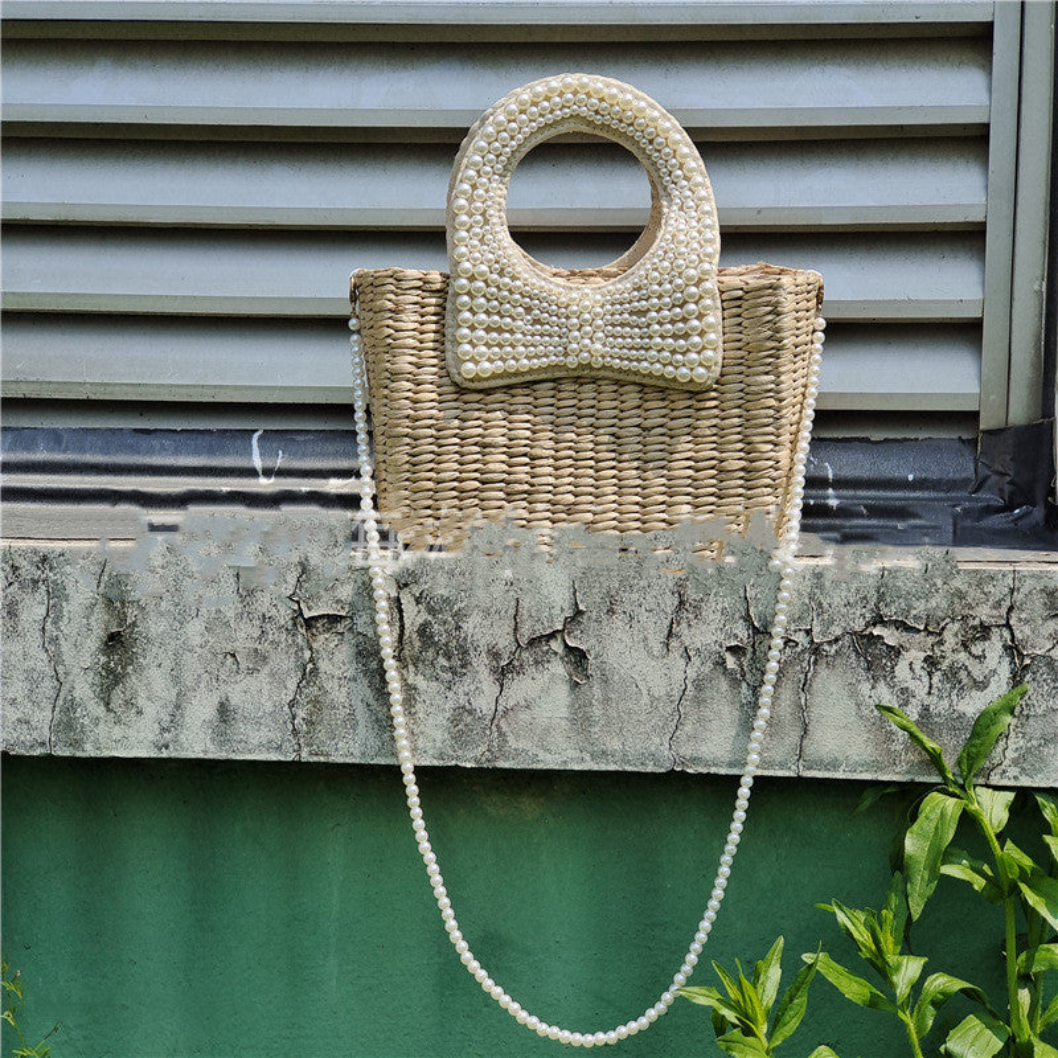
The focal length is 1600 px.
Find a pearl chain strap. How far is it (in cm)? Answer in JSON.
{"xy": [751, 750], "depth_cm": 87.5}
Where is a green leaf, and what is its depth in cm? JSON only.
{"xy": [929, 845], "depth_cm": 83.1}
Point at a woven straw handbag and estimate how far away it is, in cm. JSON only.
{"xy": [582, 405], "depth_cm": 91.6}
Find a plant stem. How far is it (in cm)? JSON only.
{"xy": [1009, 919], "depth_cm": 85.3}
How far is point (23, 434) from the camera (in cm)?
118.5
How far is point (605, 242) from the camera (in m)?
1.173
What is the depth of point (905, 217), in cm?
112.9
